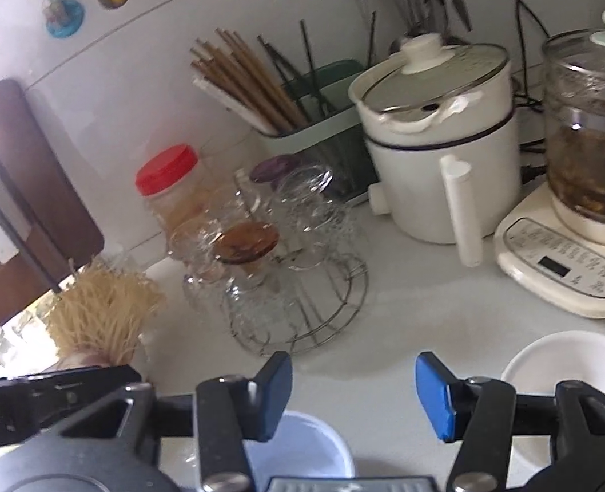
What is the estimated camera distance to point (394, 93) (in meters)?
0.38

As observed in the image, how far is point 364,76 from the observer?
45.8cm

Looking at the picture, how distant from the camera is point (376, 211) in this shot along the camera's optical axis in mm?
512

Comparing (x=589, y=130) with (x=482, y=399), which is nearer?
(x=482, y=399)

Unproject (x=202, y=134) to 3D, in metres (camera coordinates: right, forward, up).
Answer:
(-0.145, 0.580, 0.158)

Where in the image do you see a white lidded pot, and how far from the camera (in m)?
(437,141), 0.371 m

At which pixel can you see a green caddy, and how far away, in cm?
(317, 118), 52.7 cm

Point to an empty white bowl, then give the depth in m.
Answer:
(588, 356), 0.259 m

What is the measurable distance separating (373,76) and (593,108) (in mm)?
258

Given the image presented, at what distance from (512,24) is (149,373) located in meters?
0.77

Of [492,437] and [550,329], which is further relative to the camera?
[550,329]

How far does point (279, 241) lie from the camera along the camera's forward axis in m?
0.39

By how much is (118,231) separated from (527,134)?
0.65 meters

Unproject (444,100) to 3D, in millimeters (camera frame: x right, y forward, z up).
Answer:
(123, 344, 130)

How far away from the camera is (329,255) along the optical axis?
42.3cm

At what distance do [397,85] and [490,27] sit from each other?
36.0 centimetres

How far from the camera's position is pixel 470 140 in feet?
1.19

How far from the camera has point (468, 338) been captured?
14.08 inches

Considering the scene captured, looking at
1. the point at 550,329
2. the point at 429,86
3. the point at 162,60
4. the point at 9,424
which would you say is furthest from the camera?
the point at 162,60

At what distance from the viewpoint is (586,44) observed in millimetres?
269
